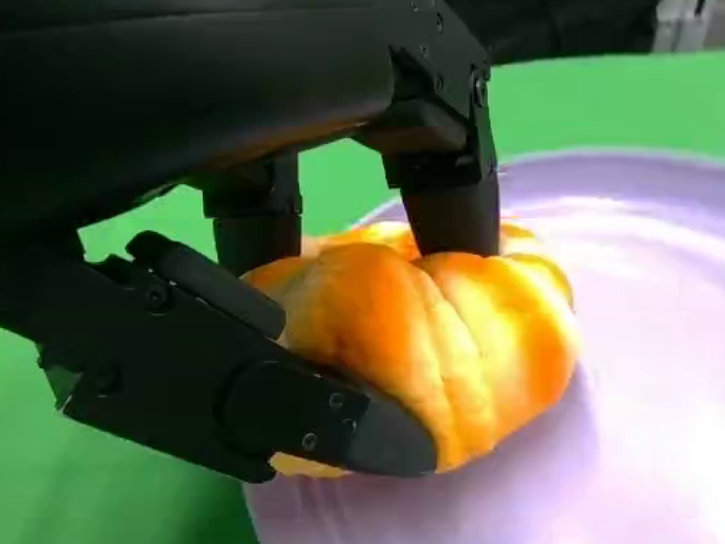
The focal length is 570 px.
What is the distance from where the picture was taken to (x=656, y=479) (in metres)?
0.152

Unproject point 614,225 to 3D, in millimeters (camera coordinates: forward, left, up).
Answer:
(239, -110, 20)

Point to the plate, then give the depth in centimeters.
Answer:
(714, 422), 16.3 centimeters

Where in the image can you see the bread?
[426,330]

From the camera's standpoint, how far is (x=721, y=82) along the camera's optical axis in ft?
1.292

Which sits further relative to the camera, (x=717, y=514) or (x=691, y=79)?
(x=691, y=79)

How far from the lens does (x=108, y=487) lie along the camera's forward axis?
0.549 ft

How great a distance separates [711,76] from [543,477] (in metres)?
0.387

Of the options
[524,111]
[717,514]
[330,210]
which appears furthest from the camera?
[524,111]

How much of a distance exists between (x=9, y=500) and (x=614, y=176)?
25.6 centimetres

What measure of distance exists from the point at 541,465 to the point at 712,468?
4.8cm

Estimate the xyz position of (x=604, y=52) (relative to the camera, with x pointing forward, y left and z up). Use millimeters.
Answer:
(747, -331, 302)

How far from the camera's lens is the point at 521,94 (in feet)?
1.316

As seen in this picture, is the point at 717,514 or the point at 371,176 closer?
the point at 717,514

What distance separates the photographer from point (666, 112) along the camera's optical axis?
360mm

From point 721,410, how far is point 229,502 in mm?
149

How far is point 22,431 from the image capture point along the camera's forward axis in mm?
187

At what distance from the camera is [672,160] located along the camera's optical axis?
0.802 ft

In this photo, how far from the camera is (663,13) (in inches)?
28.22
